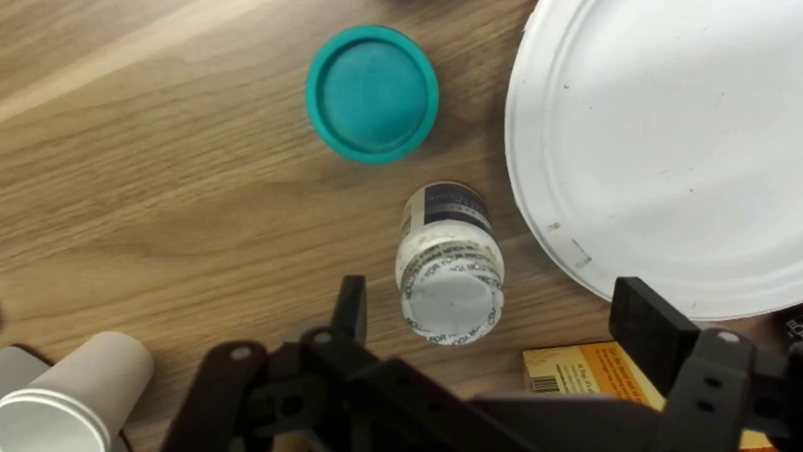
| grip width for the bottle | 4.3 centimetres |
| lens-to-bottle distance | 16.9 centimetres |
